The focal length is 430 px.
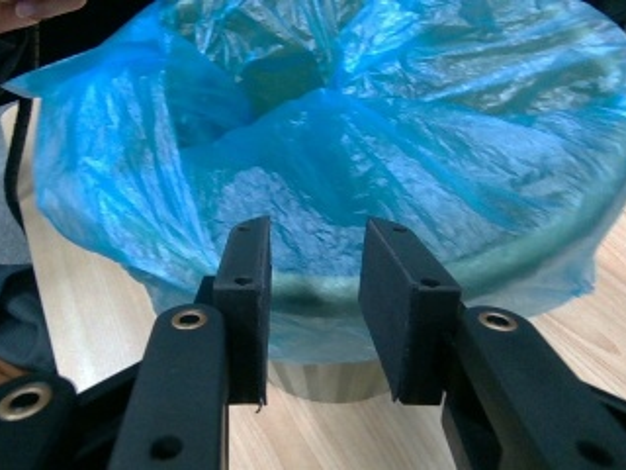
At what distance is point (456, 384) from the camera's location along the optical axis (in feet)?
0.238

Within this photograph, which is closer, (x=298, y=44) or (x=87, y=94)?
(x=87, y=94)

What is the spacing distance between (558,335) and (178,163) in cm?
29.6

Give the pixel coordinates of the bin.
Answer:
(321, 376)

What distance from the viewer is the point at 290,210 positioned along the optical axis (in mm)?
142

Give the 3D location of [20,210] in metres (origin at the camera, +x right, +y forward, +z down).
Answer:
(-0.302, 0.412, -0.025)

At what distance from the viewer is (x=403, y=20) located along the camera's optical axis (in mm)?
194

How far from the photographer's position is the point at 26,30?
296 millimetres

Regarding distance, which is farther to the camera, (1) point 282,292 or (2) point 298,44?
(2) point 298,44

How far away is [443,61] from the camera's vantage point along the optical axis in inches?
7.48

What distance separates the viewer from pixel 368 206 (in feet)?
0.438

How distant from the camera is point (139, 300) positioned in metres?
0.338

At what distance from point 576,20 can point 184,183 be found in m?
0.172

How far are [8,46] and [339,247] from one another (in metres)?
0.314

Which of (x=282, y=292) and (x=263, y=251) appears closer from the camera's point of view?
(x=263, y=251)

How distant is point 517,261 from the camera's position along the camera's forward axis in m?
0.123

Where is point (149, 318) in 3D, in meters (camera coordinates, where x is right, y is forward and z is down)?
(-0.130, 0.328, 0.066)

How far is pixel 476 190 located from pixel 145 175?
0.105 metres
